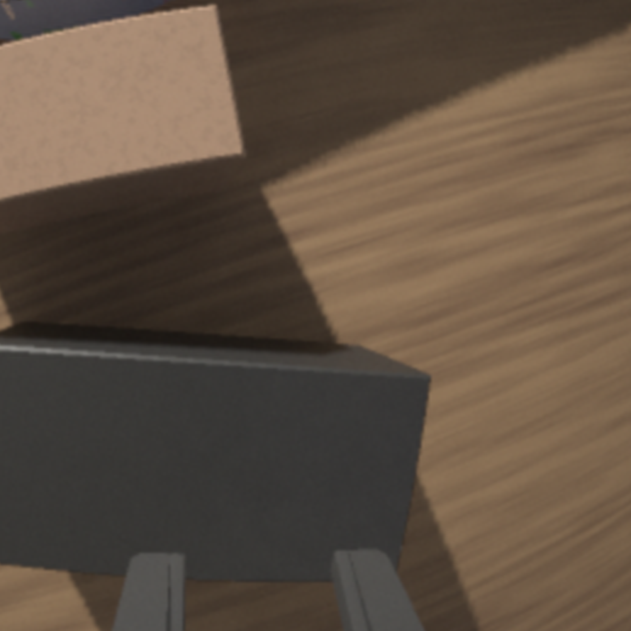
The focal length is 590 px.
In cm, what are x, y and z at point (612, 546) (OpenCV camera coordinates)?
(14.6, 10.4, 24.1)

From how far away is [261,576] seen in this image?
5.38 inches

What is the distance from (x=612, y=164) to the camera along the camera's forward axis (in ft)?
0.731

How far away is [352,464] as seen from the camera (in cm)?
14.0

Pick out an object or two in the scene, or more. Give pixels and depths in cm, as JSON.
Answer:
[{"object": "box", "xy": [186, 451], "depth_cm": 13.0}]

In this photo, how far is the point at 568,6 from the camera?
0.214m

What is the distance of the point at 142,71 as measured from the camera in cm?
12.0

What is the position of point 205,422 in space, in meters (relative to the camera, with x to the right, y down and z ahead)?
(-0.025, 0.024, 0.130)

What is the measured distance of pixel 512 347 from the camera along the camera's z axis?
21.6cm

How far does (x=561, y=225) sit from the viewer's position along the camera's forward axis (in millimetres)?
218

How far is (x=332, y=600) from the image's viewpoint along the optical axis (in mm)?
207
